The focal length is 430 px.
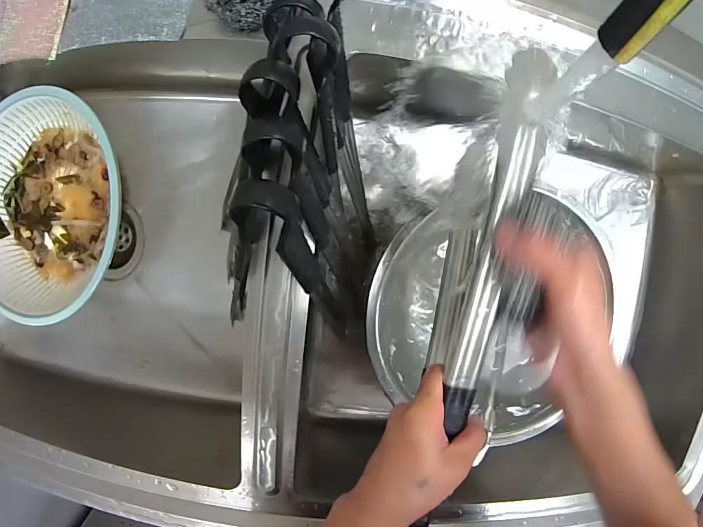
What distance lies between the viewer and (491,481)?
46.5cm

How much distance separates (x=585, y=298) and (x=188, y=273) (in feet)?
1.599

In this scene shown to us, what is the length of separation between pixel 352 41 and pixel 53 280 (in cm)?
51.3

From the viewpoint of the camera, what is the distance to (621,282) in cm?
56.5

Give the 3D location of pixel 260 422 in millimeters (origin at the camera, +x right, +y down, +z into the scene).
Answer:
(-82, 139, 358)

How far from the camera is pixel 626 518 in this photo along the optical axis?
0.712ft

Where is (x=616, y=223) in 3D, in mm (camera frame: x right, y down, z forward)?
(392, -64, 555)

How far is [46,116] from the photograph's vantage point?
0.453 m

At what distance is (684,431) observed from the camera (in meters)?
0.416

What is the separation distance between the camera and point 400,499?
9.30 inches

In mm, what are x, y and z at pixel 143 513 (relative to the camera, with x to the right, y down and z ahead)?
(-223, 255, 356)

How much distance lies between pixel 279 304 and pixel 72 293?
360 millimetres

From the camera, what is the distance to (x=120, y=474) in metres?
0.361

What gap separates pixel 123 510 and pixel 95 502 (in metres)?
0.040

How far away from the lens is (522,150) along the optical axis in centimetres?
23.9

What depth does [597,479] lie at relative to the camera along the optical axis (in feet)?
0.759
